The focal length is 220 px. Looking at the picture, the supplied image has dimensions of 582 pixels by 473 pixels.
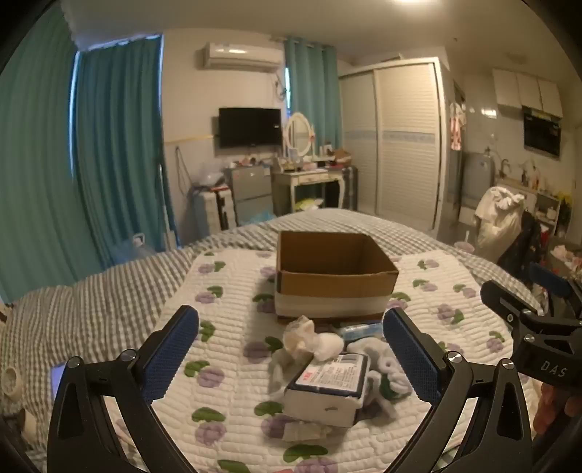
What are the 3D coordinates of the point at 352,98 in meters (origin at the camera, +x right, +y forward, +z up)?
(0.840, 2.415, 1.922)

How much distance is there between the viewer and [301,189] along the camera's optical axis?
246.1cm

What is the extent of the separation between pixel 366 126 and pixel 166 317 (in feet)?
9.42

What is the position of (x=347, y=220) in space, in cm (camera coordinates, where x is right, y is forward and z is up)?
(22.3, 83.5, 9.4)

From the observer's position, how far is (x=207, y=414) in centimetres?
23.0

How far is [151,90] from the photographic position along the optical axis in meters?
1.46

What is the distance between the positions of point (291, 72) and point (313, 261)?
259.5 centimetres

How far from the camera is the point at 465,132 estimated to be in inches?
85.21

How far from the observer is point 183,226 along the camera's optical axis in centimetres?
205.7

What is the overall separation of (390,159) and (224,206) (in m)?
1.91

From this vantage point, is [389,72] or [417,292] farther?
[389,72]

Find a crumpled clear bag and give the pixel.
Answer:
(300,337)

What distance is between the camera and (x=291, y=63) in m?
2.02

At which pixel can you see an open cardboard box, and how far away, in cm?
(333, 280), 34.7 cm

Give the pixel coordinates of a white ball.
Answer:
(329, 346)

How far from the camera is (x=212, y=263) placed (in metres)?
0.55

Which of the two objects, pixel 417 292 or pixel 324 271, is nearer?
pixel 417 292

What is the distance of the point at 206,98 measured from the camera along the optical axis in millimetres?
1766

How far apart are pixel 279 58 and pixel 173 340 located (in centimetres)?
278.8

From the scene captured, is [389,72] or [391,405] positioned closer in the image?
[391,405]
